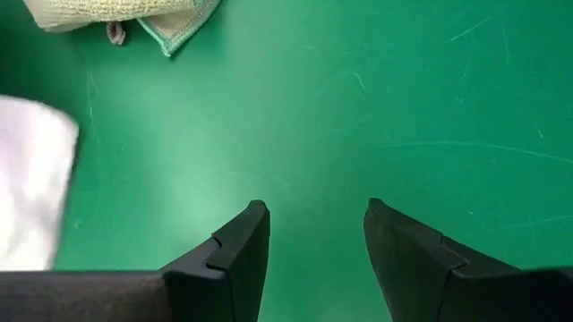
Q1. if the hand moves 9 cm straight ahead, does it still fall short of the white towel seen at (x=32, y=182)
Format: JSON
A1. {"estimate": false}

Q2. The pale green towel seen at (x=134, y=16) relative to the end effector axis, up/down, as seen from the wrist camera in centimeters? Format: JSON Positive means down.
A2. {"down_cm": -7.9}

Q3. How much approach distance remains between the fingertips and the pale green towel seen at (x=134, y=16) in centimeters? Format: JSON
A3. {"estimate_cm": 8.7}

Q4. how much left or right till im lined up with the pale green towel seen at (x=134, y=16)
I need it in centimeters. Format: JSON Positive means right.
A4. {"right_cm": -9.9}

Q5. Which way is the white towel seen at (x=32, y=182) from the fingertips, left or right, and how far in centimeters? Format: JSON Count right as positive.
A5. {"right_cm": -14.9}

